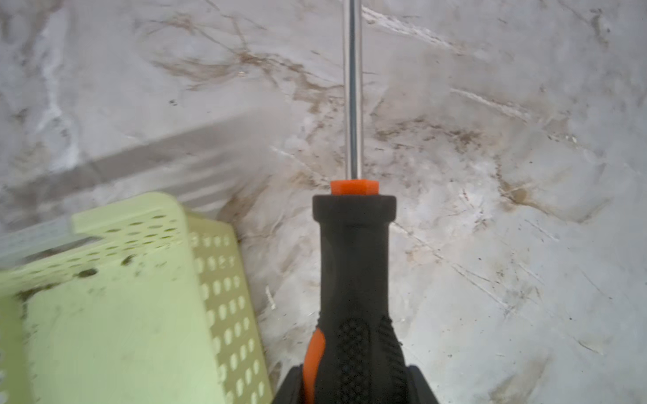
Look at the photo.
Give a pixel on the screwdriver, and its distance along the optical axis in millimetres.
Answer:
(352, 280), 79 millimeters
